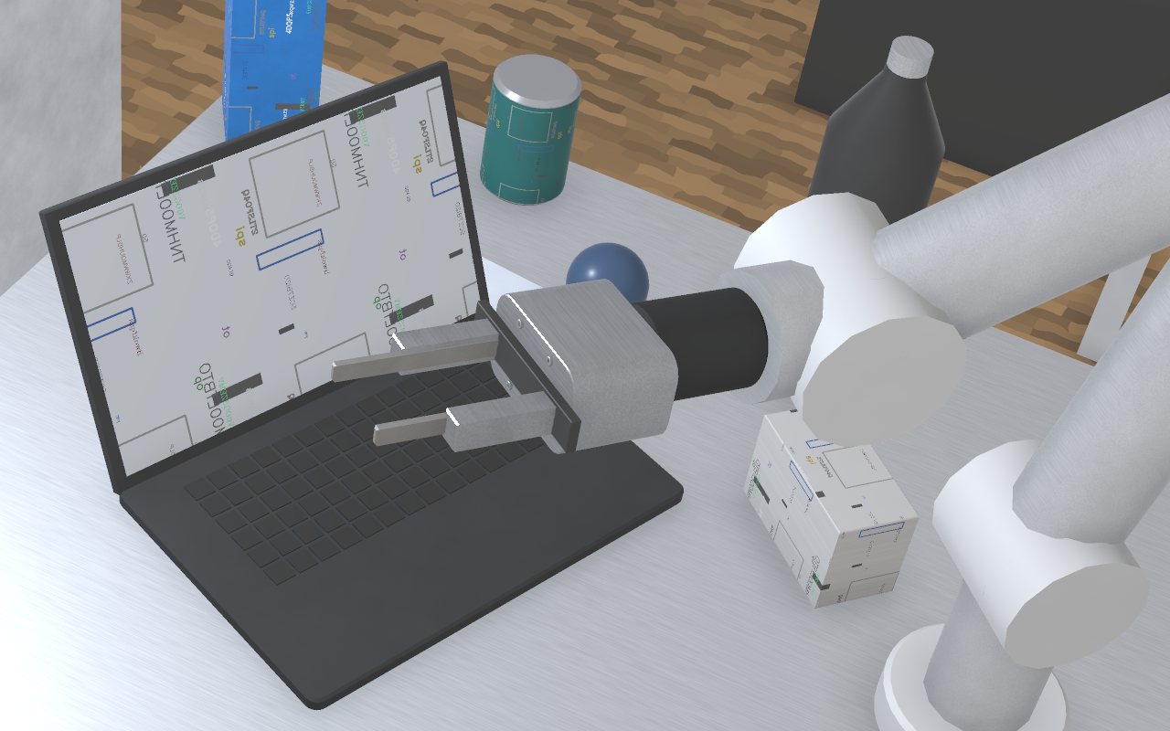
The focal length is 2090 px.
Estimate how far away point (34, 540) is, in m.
1.435
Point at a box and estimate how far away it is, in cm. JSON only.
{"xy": [829, 511], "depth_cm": 145.5}
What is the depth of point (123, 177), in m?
2.853
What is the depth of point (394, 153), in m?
1.554
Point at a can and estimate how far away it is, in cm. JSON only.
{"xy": [529, 129], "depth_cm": 172.7}
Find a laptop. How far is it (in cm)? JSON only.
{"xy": [257, 416], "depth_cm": 152.4}
